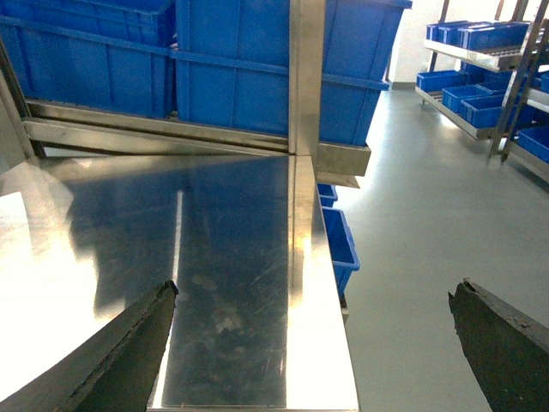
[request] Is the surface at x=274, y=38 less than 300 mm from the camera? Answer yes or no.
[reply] no
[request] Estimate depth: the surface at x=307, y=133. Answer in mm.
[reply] 730 mm
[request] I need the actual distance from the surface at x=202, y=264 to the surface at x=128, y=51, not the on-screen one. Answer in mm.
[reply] 603 mm
